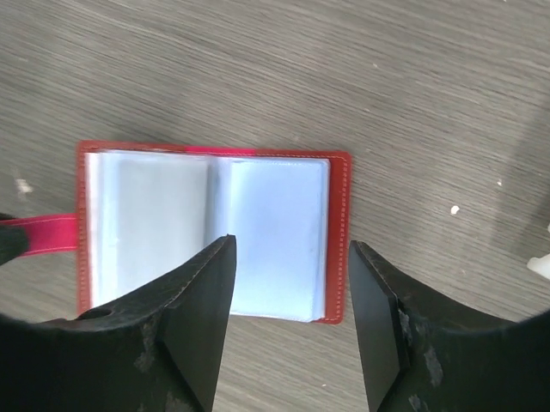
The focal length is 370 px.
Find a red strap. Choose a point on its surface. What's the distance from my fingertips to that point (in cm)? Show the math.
Where the fingertips would meet: at (288, 249), depth ≈ 14.9 cm
Red strap: at (51, 229), depth ≈ 19.8 cm
Forward = object depth − fingertip depth = 19.8 − 14.9 = 4.9 cm
Right of the fingertips ≈ -12.8 cm
Down from the fingertips ≈ -0.5 cm
Straight-line distance = √(forward² + right² + down²) = √(4.9² + (-12.8)² + (-0.5)²) = 13.7 cm
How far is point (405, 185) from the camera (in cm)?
22.0
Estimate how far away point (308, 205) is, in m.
0.219
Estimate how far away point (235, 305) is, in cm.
22.8
